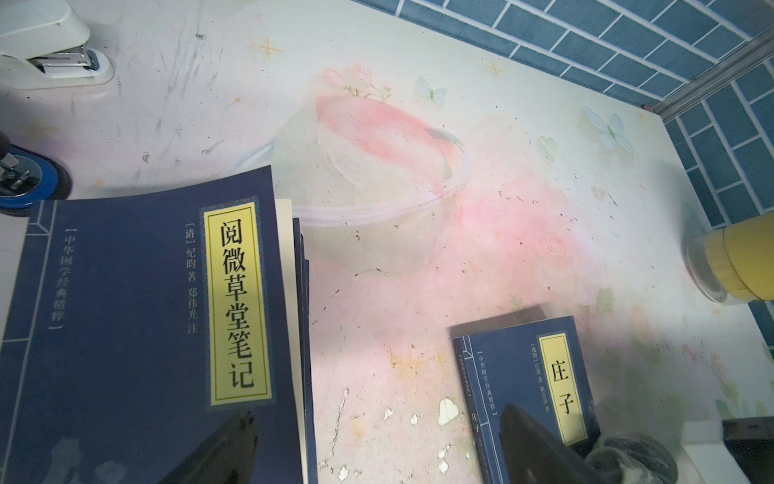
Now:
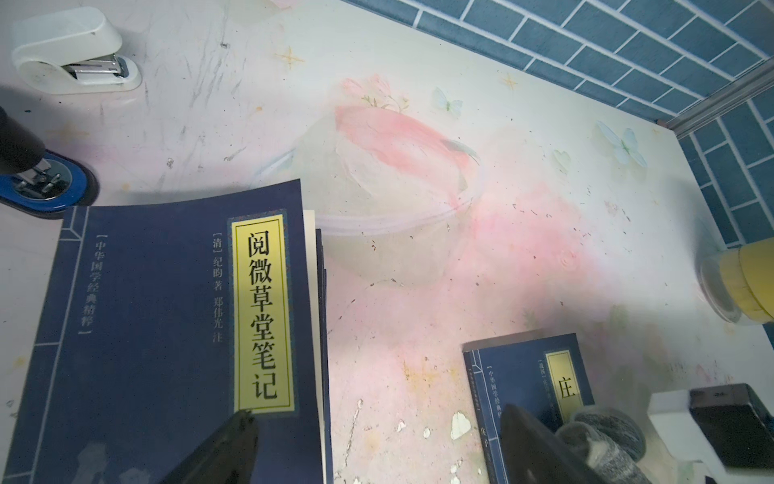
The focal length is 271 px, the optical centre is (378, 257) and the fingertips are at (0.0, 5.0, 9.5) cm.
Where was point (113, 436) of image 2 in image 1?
[86, 430]
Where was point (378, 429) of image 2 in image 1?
[365, 417]
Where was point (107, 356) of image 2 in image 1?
[78, 351]
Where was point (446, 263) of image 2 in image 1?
[431, 252]
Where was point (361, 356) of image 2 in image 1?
[347, 346]
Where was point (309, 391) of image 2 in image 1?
[286, 378]
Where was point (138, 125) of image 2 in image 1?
[111, 119]
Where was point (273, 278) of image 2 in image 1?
[247, 267]
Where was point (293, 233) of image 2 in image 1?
[266, 221]
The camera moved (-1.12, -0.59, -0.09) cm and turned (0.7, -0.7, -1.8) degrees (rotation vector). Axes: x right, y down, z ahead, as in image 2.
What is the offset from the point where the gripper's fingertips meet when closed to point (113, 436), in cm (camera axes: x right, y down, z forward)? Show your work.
In image 1: (86, 430)
Lens distortion: small
Corrected for the turn = (86, 430) rotated by (-0.7, 0.7, 1.8) degrees = (86, 423)
Shift in x = 86 − 113 = -27 px
Pixels from centre = 86 − 378 = -292 px
Depth = (focal length × move right − pixels from centre × move ahead) ÷ shift = (271 × (-1.12) − (-292) × (-0.09)) ÷ (-27) = (-303.52 − 26.28) ÷ (-27) = -329.8 ÷ (-27) = 12.2 cm
Right of the camera ≈ -12.0 cm
Down from the camera ≈ 7.5 cm
Offset = (right, down, depth) − fingertips = (-12.0, 7.5, 12.2) − (0.0, 5.0, 9.5) = (-12.0, 2.5, 2.7) cm
Between the fingers? no
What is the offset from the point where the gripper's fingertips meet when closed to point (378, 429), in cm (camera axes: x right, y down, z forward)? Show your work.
In image 1: (365, 417)
Lens distortion: small
Corrected for the turn = (365, 417) rotated by (-0.7, 0.7, 1.8) degrees = (363, 421)
Shift in x = 363 − 378 = -15 px
Pixels from centre = 363 − 378 = -15 px
Depth = (focal length × move right − pixels from centre × move ahead) ÷ shift = (271 × (-1.12) − (-15) × (-0.09)) ÷ (-15) = (-303.52 − 1.35) ÷ (-15) = -304.87 ÷ (-15) = 20.3 cm
Right of the camera ≈ 0.0 cm
Down from the camera ≈ 12.0 cm
Offset = (right, down, depth) − fingertips = (0.0, 12.0, 20.3) − (0.0, 5.0, 9.5) = (0.0, 7.0, 10.8) cm
Between the fingers? no
